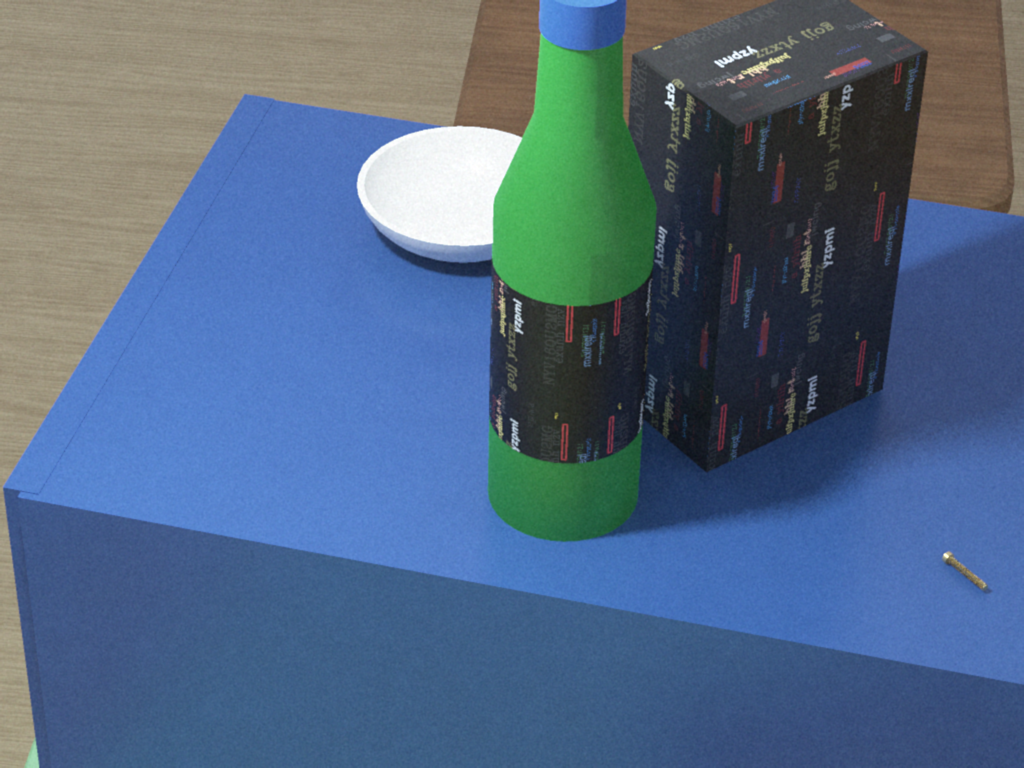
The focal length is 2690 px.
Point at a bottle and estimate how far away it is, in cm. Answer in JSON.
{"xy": [571, 291], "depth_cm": 97.4}
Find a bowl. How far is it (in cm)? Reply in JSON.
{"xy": [438, 190], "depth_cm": 122.8}
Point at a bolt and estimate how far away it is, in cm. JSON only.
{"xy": [963, 570], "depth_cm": 103.7}
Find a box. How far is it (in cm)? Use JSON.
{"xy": [773, 217], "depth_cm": 102.1}
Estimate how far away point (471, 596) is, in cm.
103.6
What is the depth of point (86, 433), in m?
1.096
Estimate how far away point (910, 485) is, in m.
1.080
